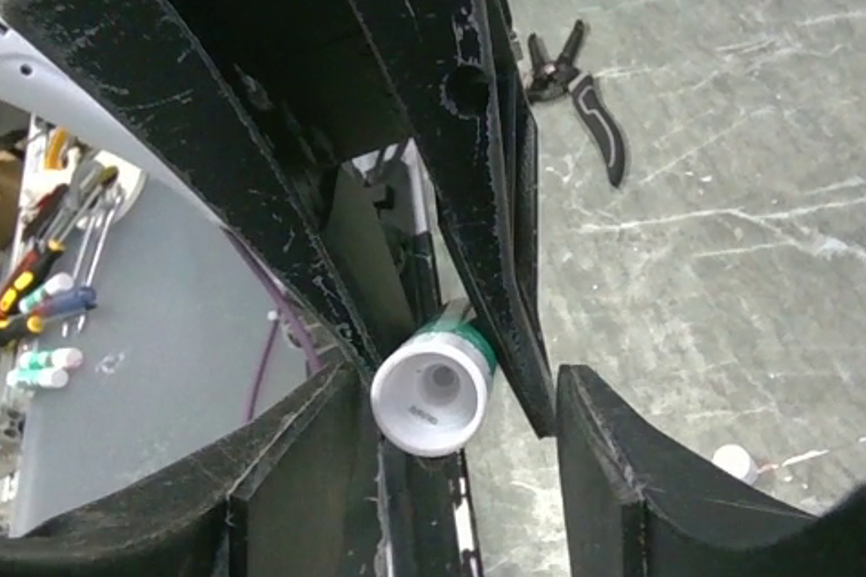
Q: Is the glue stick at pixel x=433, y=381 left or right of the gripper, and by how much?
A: Left by 0.4cm
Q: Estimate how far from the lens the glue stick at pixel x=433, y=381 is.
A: 13.7cm
